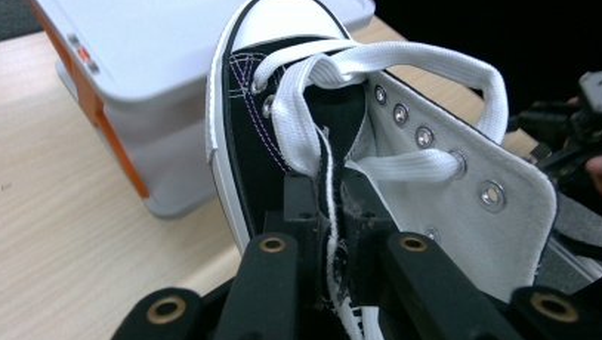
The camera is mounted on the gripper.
Question: Work out whether point (x=400, y=317) or point (x=64, y=311) is the more distant one.
Answer: point (x=64, y=311)

Question: Work out how far the spot at (x=95, y=113) is from the camera's viewpoint. (in millimeters)
Answer: That's 281 mm.

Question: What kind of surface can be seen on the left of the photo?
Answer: It is a pale surface with a wood-grain look.

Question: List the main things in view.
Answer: A sneaker with laces, a plastic container, a black gripper

Question: distance from camera to point (x=460, y=101) (millimeters)?
Answer: Looks like 544 mm.

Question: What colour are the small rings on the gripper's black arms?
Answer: The rings are a brassy gold colour.

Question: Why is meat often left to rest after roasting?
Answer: So it keeps more of its juices

